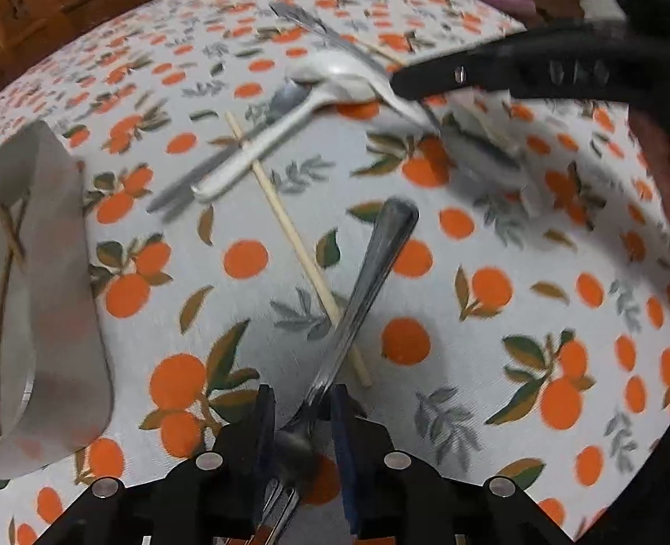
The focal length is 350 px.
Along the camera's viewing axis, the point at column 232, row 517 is 0.058 meters out.
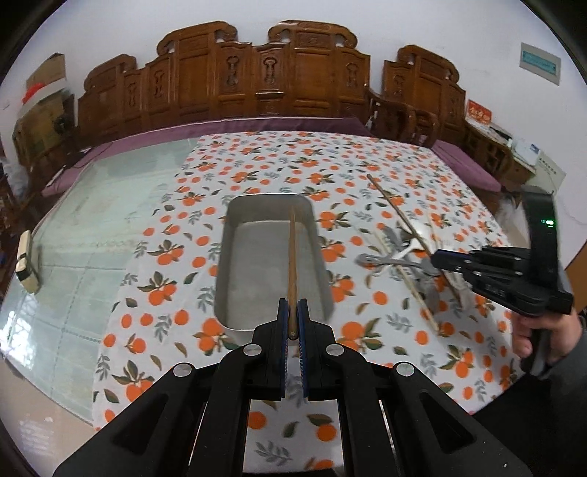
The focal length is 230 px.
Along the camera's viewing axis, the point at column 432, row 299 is 0.284 meters out.
